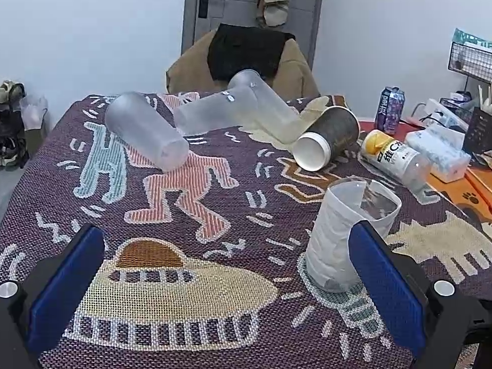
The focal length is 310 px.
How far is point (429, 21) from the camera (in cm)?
101.9
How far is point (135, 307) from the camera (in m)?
0.23
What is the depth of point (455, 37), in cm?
77.8
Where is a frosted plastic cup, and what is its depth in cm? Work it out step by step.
Position in the image: (140, 126)
Endpoints: (133, 147), (162, 118)
Size in pixels = √((162 − 133)² + (147 − 118)²) = 41 px
Real size ≈ 6.6 cm
Depth = focal length × real size / size in pixels = 310 × 6.6 / 41 = 49.9 cm
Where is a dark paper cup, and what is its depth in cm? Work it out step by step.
Position in the image: (334, 131)
Endpoints: (311, 125), (339, 153)
Size in pixels = √((339 − 311)² + (153 − 125)²) = 40 px
Real size ≈ 6.6 cm
Depth = focal length × real size / size in pixels = 310 × 6.6 / 40 = 51.1 cm
